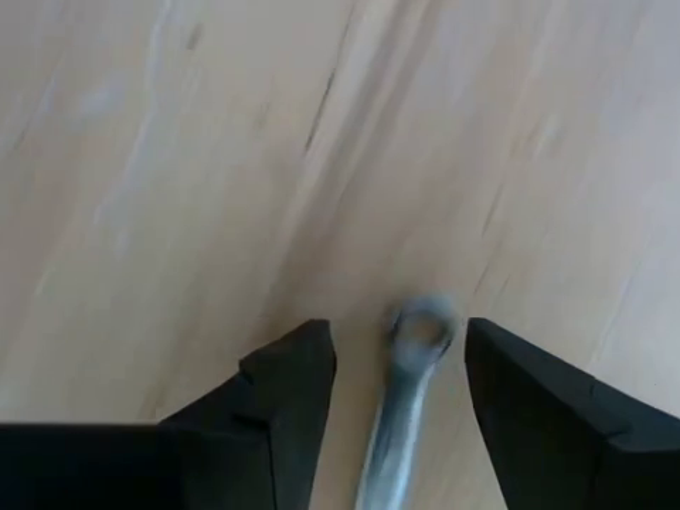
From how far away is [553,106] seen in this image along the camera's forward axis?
108 millimetres

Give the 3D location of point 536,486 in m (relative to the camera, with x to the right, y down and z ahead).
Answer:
(0.031, 0.036, 0.071)

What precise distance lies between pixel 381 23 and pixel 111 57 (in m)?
0.059

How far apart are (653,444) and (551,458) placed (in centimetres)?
1.6

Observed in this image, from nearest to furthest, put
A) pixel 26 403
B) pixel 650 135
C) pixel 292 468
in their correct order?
1. pixel 292 468
2. pixel 26 403
3. pixel 650 135

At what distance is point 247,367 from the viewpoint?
0.077 m

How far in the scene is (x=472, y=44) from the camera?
10.6cm

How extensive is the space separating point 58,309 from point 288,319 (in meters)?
0.047

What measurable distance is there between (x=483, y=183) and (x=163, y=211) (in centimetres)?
7.1

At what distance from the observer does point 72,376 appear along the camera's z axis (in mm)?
93

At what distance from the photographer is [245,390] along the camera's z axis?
0.068m

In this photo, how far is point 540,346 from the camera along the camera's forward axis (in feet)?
0.350

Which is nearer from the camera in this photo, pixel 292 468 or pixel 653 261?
pixel 292 468

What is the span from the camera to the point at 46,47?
9.3 cm

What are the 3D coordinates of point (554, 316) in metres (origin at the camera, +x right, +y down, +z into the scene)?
(0.051, 0.015, 0.107)

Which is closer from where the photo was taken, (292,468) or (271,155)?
(292,468)

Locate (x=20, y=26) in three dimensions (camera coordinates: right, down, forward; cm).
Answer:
(-6.5, -4.6, 9.3)

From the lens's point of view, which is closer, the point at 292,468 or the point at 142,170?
the point at 292,468

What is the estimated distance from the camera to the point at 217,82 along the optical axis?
98 mm

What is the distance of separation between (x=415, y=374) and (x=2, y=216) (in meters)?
0.092

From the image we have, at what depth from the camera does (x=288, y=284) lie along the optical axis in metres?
0.099

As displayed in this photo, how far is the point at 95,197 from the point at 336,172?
50 mm

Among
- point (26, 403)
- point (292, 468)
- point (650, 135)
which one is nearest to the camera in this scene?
point (292, 468)
